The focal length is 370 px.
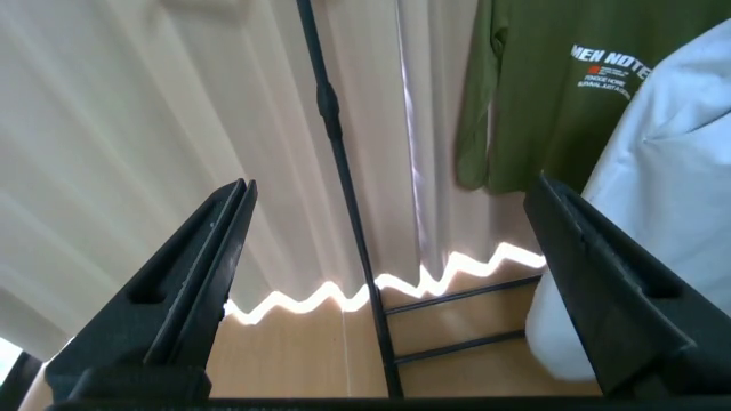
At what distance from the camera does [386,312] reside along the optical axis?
1.242 metres

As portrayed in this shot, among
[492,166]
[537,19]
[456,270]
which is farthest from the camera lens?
[456,270]

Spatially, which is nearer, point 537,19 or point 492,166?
point 537,19

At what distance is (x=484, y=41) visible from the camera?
72.8 cm

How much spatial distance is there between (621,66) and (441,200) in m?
0.525

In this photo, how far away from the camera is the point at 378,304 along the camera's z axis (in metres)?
1.065

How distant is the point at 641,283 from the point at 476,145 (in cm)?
83.9

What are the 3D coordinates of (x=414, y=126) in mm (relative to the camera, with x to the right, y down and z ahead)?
(123, -183, 853)

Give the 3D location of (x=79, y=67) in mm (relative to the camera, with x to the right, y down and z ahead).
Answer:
(-533, -265, 711)

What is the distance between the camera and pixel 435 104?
82.4 centimetres

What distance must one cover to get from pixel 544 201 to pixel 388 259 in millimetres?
1132

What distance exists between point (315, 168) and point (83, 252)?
28.69 inches

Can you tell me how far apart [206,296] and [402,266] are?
3.877 ft

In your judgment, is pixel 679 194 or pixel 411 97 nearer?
pixel 679 194

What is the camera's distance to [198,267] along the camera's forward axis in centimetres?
11.3

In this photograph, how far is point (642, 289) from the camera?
0.106m

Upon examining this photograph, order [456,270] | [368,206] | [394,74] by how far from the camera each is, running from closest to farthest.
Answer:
[394,74] → [368,206] → [456,270]

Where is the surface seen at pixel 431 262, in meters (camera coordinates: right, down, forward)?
(0.232, 0.180, 1.227)

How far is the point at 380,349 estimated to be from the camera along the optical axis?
1.157 m

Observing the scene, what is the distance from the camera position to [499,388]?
102.1 centimetres

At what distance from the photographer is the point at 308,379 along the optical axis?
45.82 inches

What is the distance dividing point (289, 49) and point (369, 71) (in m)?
0.170

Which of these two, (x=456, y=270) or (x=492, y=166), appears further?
(x=456, y=270)
